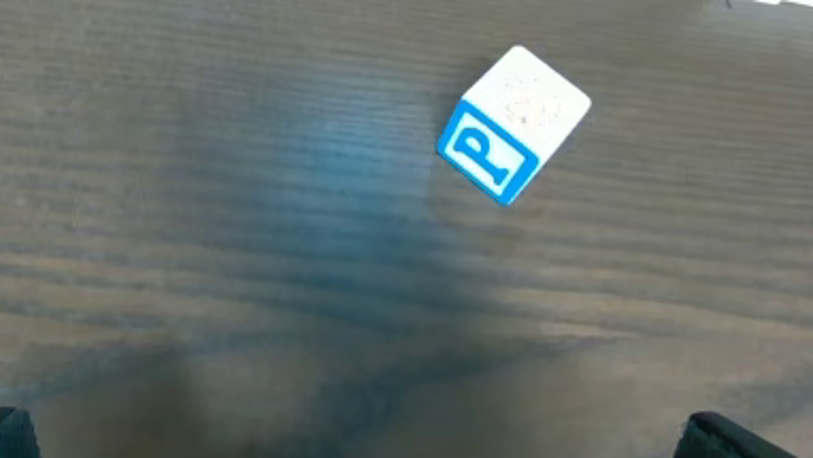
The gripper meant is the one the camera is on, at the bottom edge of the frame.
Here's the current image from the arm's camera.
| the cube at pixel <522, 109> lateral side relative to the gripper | right |
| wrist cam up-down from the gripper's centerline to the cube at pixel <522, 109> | up by 0.8 cm |
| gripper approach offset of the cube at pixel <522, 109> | 12.2 cm |
